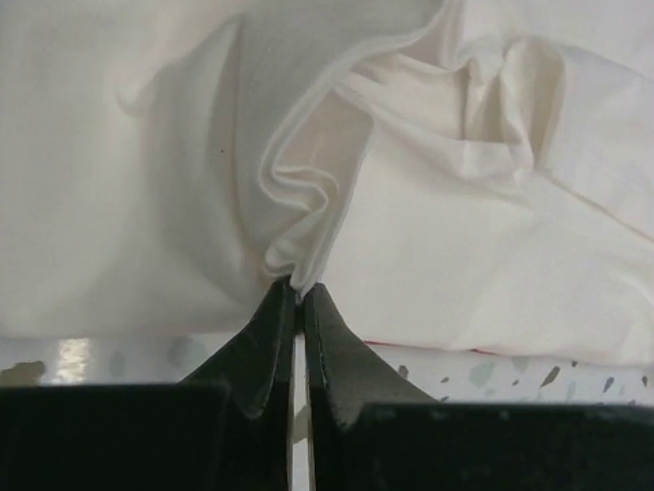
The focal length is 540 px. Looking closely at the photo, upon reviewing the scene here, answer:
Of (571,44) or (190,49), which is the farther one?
(571,44)

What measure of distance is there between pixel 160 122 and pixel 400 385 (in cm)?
13.6

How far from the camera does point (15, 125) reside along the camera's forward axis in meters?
0.170

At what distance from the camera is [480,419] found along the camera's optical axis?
0.111ft

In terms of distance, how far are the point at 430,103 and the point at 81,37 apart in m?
0.152

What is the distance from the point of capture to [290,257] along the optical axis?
0.151m

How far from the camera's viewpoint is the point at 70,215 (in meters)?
0.181

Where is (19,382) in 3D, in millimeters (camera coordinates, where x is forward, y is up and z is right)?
(197, -51, -115)

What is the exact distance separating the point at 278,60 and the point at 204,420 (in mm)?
143

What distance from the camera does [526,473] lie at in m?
0.032

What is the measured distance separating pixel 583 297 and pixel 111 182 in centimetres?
28.7

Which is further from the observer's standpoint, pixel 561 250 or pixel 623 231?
pixel 623 231

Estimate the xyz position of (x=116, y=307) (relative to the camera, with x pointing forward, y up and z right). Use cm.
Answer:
(19.0, -2.2, -7.5)

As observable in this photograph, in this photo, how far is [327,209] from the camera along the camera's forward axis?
0.151 meters

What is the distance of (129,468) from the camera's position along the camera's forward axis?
1.22 inches

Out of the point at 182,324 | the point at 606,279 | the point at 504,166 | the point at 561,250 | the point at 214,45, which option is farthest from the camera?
the point at 606,279

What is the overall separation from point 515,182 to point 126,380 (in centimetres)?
20.6

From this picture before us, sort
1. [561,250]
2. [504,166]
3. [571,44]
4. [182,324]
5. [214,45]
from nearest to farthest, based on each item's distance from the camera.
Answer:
[214,45] → [182,324] → [504,166] → [571,44] → [561,250]

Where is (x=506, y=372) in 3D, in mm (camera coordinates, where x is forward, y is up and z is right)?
(325, -75, 107)

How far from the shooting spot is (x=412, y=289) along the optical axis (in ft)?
0.880

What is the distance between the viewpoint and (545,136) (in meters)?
0.277

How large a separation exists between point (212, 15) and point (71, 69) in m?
0.052

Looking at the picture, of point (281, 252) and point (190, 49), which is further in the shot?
point (190, 49)
